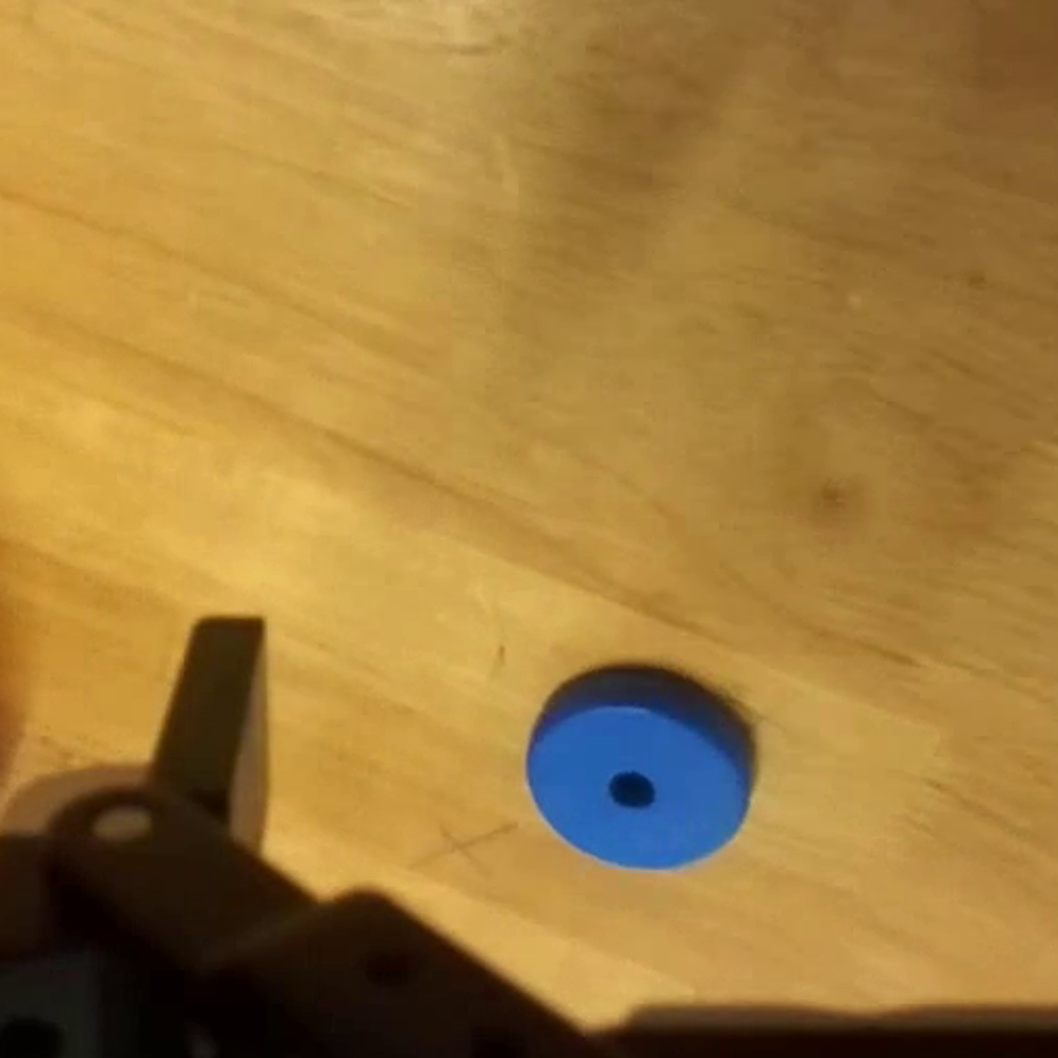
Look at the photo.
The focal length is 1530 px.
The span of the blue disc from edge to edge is 4 cm.
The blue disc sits 26 cm from the camera.
